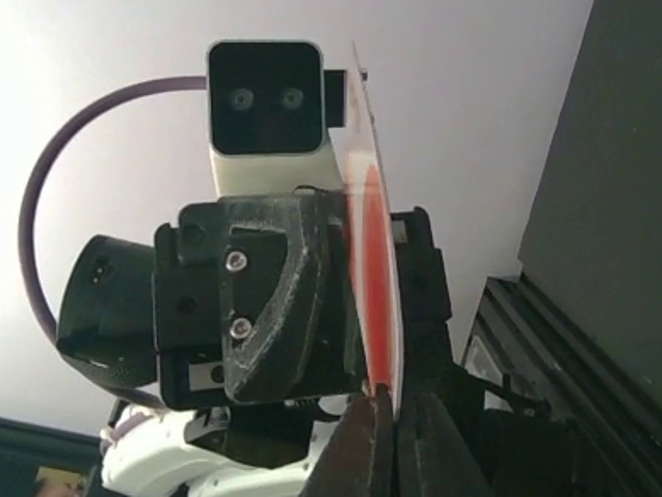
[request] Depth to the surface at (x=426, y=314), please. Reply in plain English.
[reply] Around 0.239 metres.
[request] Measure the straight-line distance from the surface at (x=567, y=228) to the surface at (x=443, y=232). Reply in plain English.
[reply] 0.190 metres or so.
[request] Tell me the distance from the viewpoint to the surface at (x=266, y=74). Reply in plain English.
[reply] Roughly 0.239 metres from the viewpoint.
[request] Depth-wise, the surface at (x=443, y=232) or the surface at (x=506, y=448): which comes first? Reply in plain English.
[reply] The surface at (x=506, y=448) is nearer the lens.
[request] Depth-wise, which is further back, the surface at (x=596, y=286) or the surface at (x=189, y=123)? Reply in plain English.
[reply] It would be the surface at (x=189, y=123).
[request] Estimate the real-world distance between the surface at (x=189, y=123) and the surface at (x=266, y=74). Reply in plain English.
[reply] The distance is about 0.460 metres.
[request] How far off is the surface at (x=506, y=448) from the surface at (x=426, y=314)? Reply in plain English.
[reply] They're about 0.203 metres apart.
